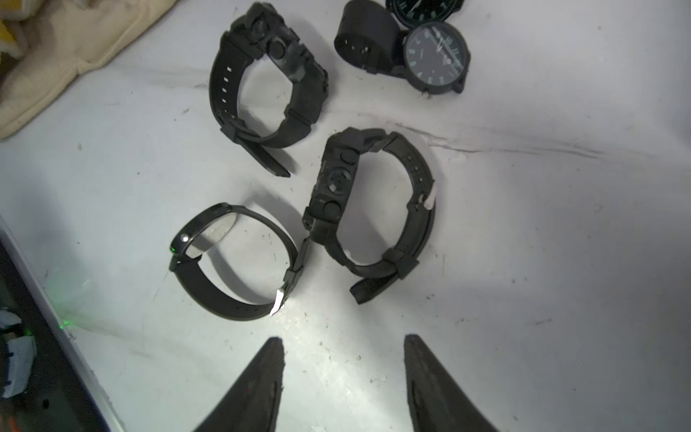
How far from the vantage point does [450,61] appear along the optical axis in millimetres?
146

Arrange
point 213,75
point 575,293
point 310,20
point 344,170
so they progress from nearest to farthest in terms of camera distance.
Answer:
1. point 344,170
2. point 575,293
3. point 213,75
4. point 310,20

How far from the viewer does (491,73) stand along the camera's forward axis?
0.500 ft

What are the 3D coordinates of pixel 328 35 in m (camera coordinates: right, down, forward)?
(-0.009, -0.118, 0.174)

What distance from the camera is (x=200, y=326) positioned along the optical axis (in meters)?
0.162

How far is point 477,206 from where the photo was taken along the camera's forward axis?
14.4 centimetres

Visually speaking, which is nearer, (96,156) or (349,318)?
(349,318)

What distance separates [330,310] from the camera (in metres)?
0.150

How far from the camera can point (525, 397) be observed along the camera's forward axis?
0.423ft

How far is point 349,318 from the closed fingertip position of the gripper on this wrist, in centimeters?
5.4

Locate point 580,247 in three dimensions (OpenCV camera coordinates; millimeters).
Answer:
(132, 19, 133)

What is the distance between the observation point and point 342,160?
11.1cm

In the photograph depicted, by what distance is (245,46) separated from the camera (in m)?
0.161

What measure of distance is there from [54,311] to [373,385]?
0.782 ft

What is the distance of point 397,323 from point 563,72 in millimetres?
173

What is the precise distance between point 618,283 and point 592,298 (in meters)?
0.015

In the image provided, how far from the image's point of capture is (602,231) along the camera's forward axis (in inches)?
5.22

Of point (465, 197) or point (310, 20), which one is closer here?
point (465, 197)

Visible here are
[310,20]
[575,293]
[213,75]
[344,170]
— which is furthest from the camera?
[310,20]

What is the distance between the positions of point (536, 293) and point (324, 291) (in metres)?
0.120

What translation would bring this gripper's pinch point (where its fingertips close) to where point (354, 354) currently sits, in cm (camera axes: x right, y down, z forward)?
(0.7, 2.9, 4.9)

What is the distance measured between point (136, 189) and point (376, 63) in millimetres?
193

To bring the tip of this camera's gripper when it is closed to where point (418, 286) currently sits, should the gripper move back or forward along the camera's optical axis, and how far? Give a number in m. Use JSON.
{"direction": "forward", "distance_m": 0.048}

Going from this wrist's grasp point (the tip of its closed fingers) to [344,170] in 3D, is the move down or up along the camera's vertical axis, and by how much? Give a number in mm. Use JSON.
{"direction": "up", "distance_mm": 68}

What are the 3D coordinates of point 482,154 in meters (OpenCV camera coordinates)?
(0.086, -0.032, 0.147)

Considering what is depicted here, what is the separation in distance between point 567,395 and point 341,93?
8.16 inches
